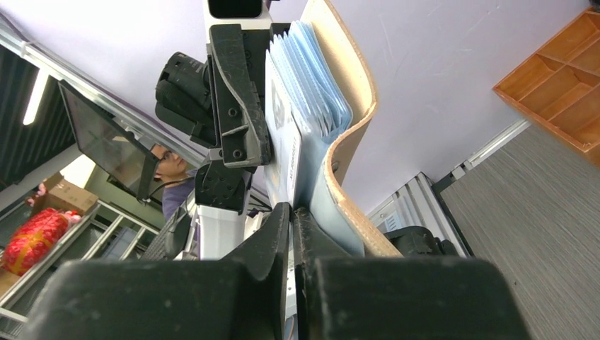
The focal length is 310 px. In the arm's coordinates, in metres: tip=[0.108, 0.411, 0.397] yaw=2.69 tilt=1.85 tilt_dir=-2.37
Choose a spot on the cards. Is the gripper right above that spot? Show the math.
Cards: at (283, 142)
Where the gripper would land: below the image
Error right in the image ~ 0.024 m
Error up in the image ~ 0.004 m
Image right, in the arm's axes = (cos(yaw), sin(yaw)) = (cos(2.69), sin(2.69)) = (-0.900, 0.436)
Image up, in the arm's axes = (-sin(yaw), cos(yaw)) = (-0.436, -0.900)
Move = error right * image right + error up * image up = 0.024 * (-0.900, 0.436) + 0.004 * (-0.436, -0.900) = (-0.023, 0.007) m
Goal = tip + move = (0.108, 0.411) + (-0.023, 0.007) = (0.085, 0.418) m
Length of the move = sqrt((-0.023)**2 + 0.007**2) = 0.024 m
Lined up (within 0.02 m)? 0.024 >= 0.02, so no
